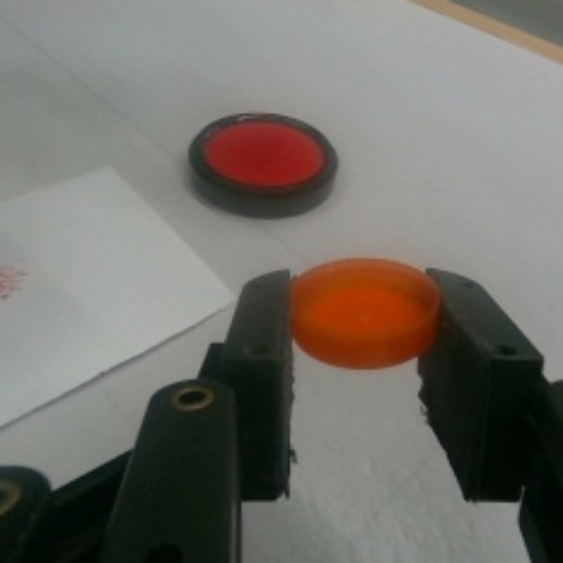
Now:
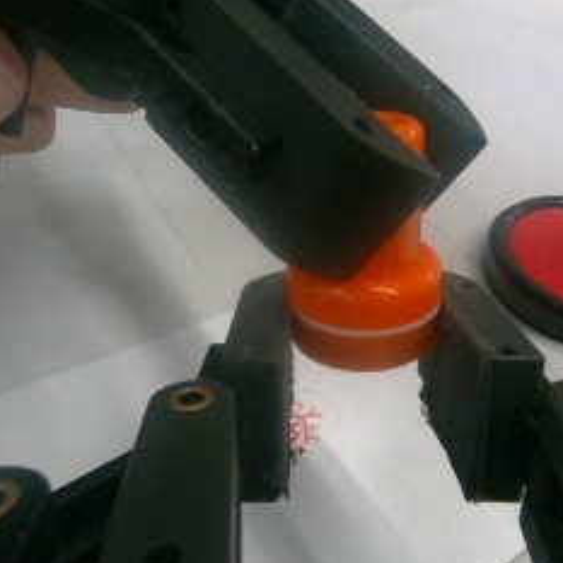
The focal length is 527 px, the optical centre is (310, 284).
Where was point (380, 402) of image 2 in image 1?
[80, 263]
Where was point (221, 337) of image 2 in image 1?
out of view
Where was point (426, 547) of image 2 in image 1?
[94, 346]
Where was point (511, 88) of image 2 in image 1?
[256, 40]
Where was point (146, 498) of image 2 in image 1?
on the gripper
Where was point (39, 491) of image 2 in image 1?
on the gripper
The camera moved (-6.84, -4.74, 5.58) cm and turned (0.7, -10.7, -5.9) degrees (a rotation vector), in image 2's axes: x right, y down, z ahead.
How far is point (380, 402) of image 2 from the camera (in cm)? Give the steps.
In image 1: (80, 263)
Lens distortion: small
Corrected for the turn = (80, 263) rotated by (-0.7, 10.7, 5.9) degrees = (192, 253)
Disparity in x = 192 - 380 = -188 px
Pixels from centre = 192 - 310 = -118 px
Depth = (focal length · move right - pixels from centre · move ahead) / disparity = (527 · (-6.84) - (-118) · 5.58) / (-188) = (-3604.68 - (-658.44)) / (-188) = -2946.24 / (-188) = 15.7 cm
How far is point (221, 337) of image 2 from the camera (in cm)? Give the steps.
In image 1: out of view, so can't triangulate
Estimated depth ≈ 17.0 cm
